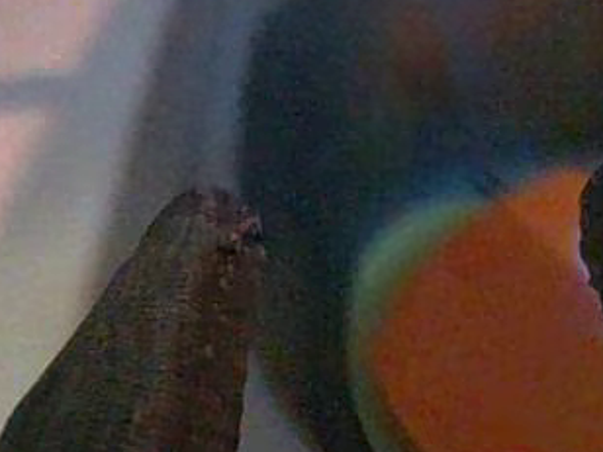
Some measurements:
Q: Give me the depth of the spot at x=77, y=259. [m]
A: Roughly 0.215m
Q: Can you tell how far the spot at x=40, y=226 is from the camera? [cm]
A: Roughly 23.0cm
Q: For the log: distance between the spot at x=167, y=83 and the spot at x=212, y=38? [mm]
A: Roughly 40mm
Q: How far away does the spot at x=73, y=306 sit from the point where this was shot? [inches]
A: Roughly 7.9in
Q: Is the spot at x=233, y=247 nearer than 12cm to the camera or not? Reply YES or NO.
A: YES
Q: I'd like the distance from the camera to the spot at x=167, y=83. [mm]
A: Roughly 291mm
